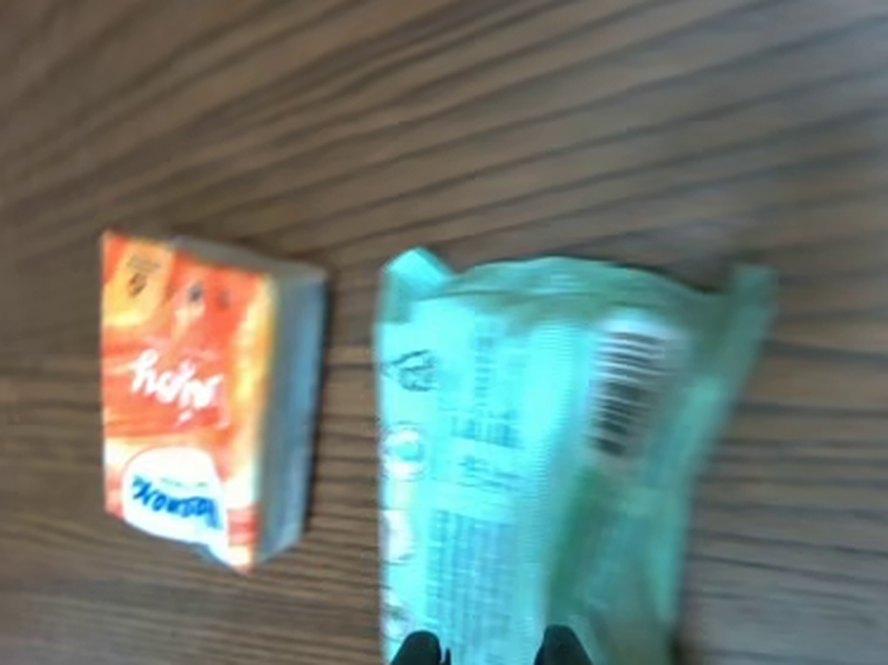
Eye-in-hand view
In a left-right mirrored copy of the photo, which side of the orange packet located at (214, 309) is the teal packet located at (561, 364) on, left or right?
left

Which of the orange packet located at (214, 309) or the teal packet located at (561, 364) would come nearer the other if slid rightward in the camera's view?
the orange packet

